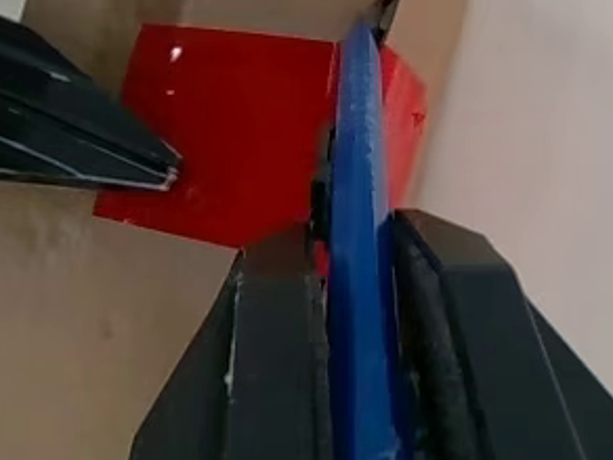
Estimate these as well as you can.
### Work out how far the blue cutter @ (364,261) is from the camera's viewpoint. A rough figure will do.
The blue cutter @ (364,261) sits about 0.08 meters away.

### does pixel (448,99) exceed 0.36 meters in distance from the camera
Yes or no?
no

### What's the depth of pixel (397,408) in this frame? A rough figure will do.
Roughly 0.07 meters from the viewpoint.

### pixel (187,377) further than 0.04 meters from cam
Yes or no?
yes

